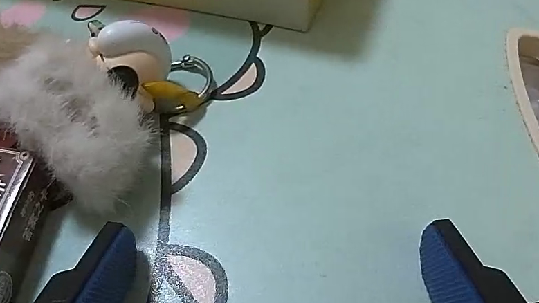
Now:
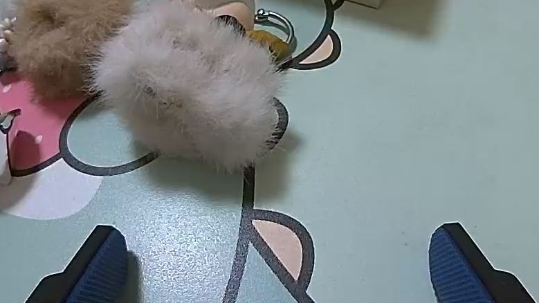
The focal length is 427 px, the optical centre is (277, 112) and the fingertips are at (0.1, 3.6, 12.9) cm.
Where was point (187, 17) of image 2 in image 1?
[72, 60]
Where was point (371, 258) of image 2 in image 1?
[286, 291]
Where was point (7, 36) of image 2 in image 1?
out of view
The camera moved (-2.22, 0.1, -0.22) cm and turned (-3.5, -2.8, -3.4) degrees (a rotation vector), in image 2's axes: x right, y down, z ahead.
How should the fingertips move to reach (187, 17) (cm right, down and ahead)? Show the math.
Match in image 1: (72, 60)
Lens distortion: too large to triangulate
Estimated depth: about 13.0 cm
Right of the camera = (x - centre x) * depth / focal length = (187 - 277) * 13.0 / 427 = -2.7 cm
Down from the camera = (y - centre y) * depth / focal length = (17 - 112) * 13.0 / 427 = -2.9 cm
From the fingertips = (right, down, depth) - fingertips = (-2.7, -2.9, 13.0) - (0.1, 3.6, 12.9) = (-2.8, -6.5, 0.1) cm
Between the fingers? no
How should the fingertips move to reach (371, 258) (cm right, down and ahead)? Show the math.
Match in image 1: (286, 291)
Lens distortion: too large to triangulate
Estimated depth: about 12.0 cm
Right of the camera: about 2.8 cm
Down from the camera: about 4.3 cm
From the fingertips = (right, down, depth) - fingertips = (2.8, 4.3, 12.0) - (0.1, 3.6, 12.9) = (2.7, 0.7, -0.9) cm
Between the fingers? maybe
